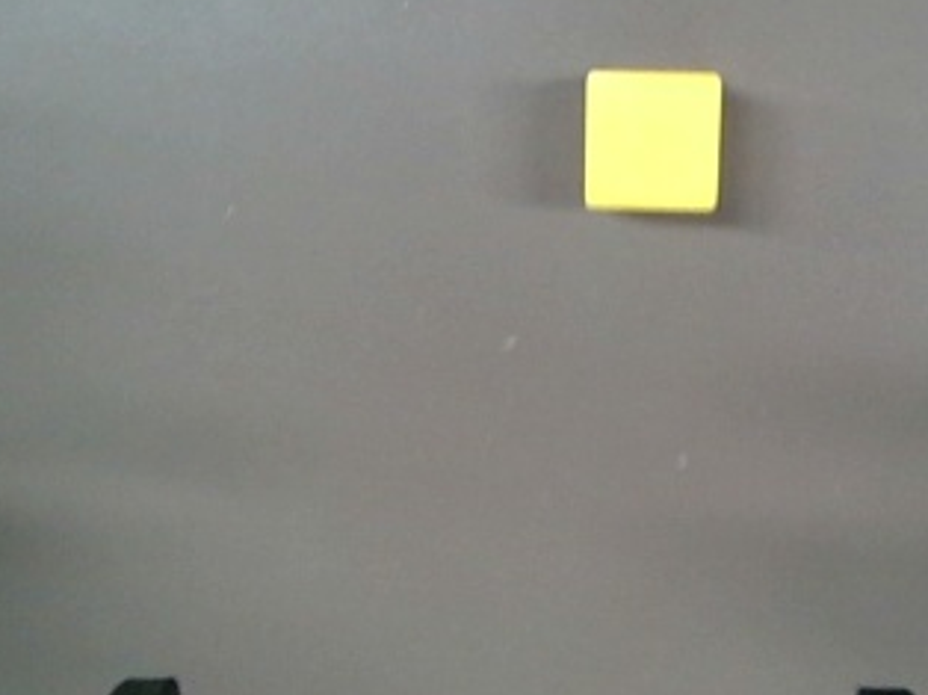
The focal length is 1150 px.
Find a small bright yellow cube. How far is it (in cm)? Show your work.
Pixel: (651, 119)
Opposite edges: (654, 72), (654, 211)
Apparent size = 211 - 72 = 139 px
Real size ≈ 5.1 cm
Distance = focal length · real size / apparent size = 1150 · 5.1 / 139 = 42.2 cm
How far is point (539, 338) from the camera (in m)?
0.481
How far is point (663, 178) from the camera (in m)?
0.423
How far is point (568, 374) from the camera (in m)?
0.482
